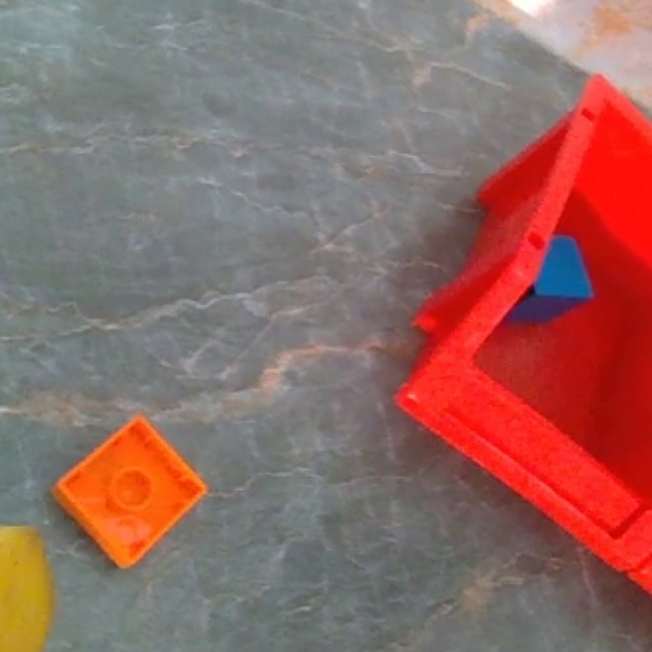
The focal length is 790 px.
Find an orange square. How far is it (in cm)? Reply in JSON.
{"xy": [134, 485], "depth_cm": 23.6}
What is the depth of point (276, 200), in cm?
32.7
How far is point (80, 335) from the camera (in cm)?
25.5
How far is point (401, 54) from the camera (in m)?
0.42
